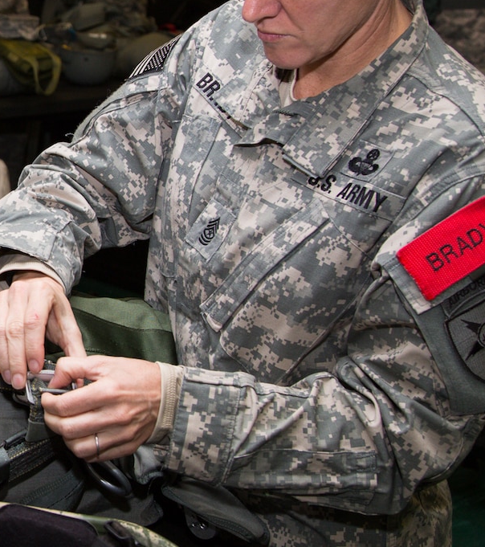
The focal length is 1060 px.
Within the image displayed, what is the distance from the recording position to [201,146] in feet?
3.94

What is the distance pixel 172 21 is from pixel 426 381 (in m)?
6.08

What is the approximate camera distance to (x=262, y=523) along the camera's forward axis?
1130 millimetres

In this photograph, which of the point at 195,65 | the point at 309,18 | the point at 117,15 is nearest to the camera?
the point at 309,18

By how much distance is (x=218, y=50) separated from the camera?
1.25 metres

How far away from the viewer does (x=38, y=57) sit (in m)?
4.00

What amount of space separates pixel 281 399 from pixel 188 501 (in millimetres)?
162

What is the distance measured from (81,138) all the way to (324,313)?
40 centimetres

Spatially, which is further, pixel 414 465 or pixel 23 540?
pixel 414 465

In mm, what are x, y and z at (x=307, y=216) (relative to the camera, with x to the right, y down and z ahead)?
(67, -58, 1085)

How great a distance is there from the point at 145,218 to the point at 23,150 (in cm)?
346

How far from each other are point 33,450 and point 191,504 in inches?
6.7

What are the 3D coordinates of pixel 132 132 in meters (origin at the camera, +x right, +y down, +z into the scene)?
(-0.13, -0.17, 1.27)

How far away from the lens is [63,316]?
1090 mm

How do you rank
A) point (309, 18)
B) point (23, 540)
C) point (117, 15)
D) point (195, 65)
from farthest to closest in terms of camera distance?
point (117, 15) > point (195, 65) > point (309, 18) > point (23, 540)

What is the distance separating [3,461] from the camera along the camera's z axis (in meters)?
1.03

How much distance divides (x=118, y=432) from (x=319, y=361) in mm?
262

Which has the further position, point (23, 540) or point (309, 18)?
point (309, 18)

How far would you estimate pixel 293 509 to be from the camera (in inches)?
47.4

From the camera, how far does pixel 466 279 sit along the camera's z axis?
0.97m

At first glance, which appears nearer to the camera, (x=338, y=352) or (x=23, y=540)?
(x=23, y=540)

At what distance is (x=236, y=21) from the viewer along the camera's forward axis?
1269 millimetres

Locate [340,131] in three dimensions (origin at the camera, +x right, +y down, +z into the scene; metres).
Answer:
(0.10, -0.15, 1.10)
